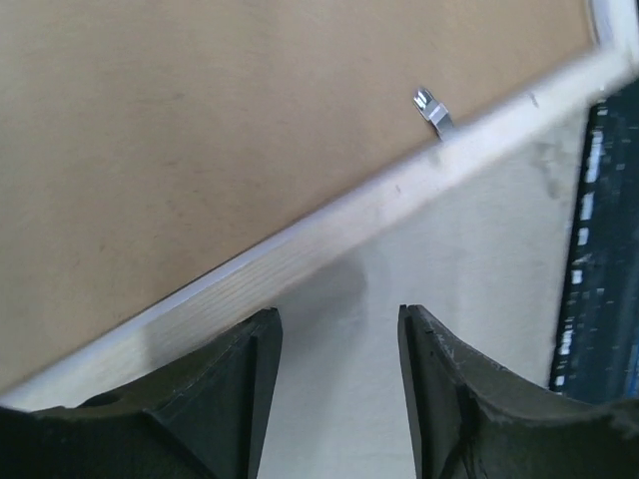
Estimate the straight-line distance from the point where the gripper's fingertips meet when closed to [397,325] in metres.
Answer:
0.033

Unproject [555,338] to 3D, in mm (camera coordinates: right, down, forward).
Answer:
(123, 52, 211)

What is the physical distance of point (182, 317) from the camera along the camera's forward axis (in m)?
0.144

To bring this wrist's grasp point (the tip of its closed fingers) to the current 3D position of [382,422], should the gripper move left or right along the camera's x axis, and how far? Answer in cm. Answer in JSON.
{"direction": "right", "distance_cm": 2.0}

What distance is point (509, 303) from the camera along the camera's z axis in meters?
0.195

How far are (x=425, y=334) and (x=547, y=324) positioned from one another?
129 mm

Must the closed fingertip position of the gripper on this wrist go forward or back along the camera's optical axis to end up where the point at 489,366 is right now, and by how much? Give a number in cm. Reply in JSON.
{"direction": "back", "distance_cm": 5.9}

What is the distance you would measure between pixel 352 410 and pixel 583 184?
0.151 m

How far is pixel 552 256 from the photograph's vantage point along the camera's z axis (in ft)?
0.652

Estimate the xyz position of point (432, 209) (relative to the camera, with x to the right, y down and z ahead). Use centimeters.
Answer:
(4.6, -1.2, 16.9)

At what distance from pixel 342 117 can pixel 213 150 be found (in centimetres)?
4.5

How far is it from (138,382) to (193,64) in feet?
0.292

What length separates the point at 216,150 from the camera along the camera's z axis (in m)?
0.136

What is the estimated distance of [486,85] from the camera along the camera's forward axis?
16.5 cm

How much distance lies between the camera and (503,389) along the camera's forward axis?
0.245 ft

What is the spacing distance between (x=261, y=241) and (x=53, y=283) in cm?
6.0

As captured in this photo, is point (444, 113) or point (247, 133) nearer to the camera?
point (247, 133)

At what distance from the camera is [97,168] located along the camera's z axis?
4.99 inches

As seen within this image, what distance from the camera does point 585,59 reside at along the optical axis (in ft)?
0.588

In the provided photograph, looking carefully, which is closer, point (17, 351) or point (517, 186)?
point (17, 351)

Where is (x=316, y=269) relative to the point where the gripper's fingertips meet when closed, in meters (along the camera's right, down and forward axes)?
(-0.008, -0.015, 0.008)

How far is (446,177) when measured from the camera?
0.168 meters

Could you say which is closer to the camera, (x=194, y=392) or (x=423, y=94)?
(x=194, y=392)

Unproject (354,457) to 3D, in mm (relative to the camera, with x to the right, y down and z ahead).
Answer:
(15, 93, 180)

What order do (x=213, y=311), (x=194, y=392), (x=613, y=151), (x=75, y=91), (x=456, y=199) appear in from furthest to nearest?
(x=613, y=151)
(x=456, y=199)
(x=213, y=311)
(x=75, y=91)
(x=194, y=392)

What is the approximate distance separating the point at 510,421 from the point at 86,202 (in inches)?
4.86

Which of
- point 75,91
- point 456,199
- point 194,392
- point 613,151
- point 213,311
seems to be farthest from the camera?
point 613,151
